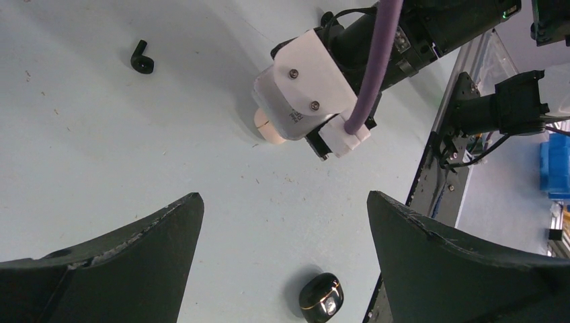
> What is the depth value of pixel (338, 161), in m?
Roughly 0.366 m from the viewpoint.
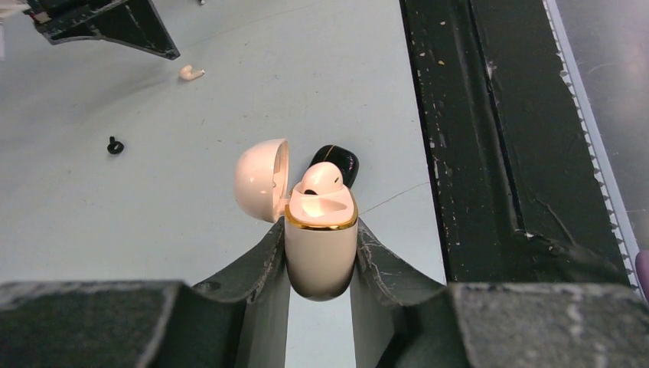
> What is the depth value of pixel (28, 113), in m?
Roughly 0.500 m from the viewpoint.
